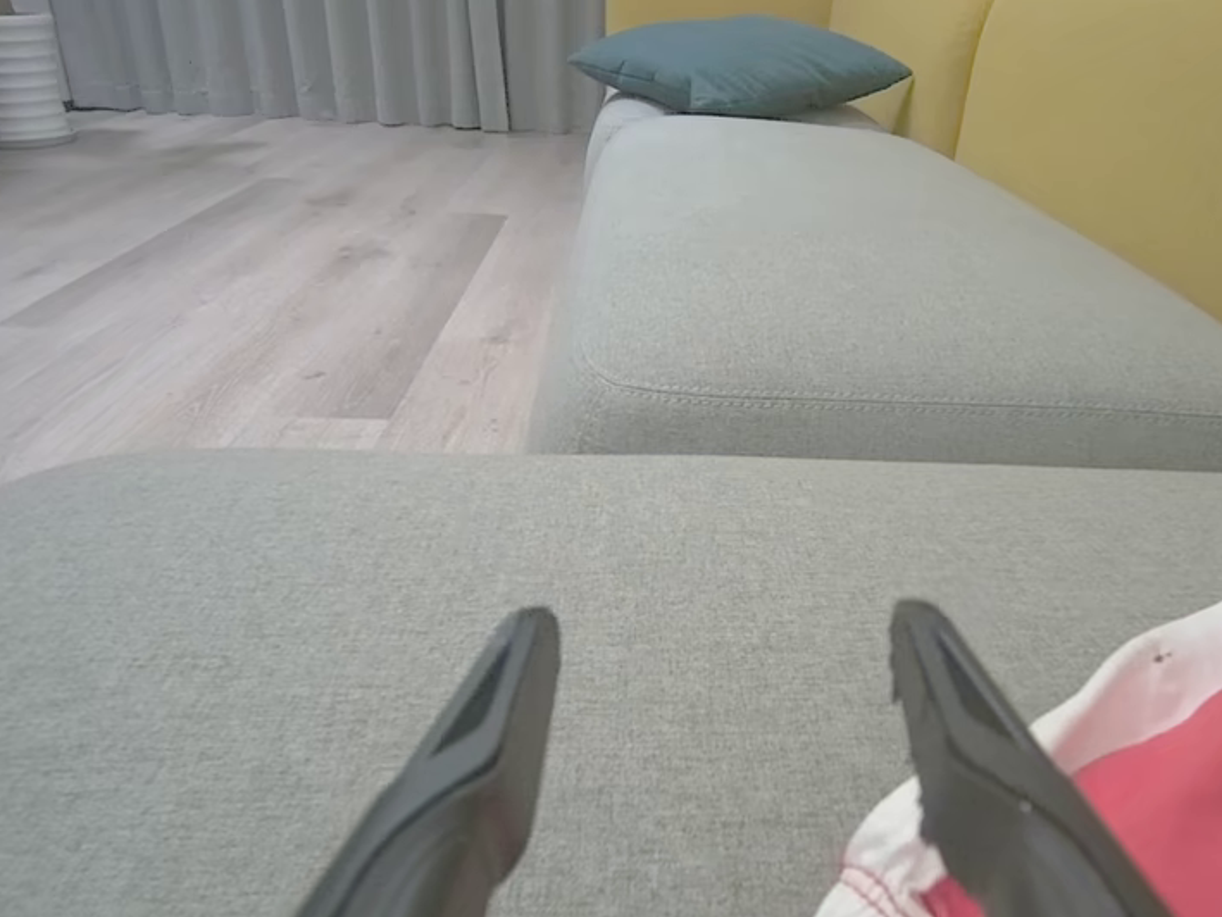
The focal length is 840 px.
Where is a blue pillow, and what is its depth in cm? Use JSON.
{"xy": [745, 66], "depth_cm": 143.1}
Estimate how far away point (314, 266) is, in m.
1.713
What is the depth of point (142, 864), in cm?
18.1
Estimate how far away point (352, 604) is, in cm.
26.1
